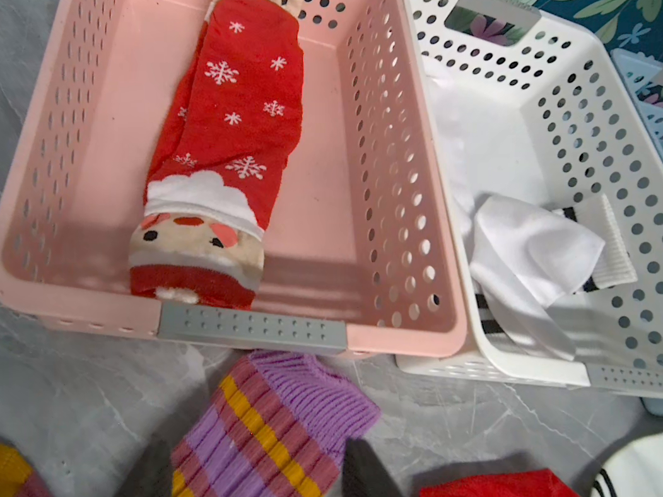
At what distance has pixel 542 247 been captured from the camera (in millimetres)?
345

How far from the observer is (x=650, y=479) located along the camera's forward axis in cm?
34.3

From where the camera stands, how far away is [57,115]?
18.6cm

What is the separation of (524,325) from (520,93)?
0.249 m

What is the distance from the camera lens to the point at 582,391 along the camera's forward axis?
0.356 metres

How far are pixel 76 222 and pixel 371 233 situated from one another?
0.190 meters

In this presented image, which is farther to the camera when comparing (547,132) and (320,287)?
(547,132)

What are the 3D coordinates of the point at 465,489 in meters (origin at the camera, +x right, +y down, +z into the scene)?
(0.073, 0.128, 0.266)

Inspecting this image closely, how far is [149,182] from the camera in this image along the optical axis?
0.244m

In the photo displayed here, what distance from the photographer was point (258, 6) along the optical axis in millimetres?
316

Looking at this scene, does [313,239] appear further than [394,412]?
Yes

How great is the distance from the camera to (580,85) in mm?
423

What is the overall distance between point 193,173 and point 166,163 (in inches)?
0.93

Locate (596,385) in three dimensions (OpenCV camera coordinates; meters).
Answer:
(0.129, 0.063, 0.240)

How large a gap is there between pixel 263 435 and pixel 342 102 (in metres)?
0.254

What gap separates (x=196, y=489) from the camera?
198mm

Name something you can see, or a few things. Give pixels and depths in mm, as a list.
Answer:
- purple-striped sock [257,468]: 221 mm

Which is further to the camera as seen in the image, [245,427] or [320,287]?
[320,287]
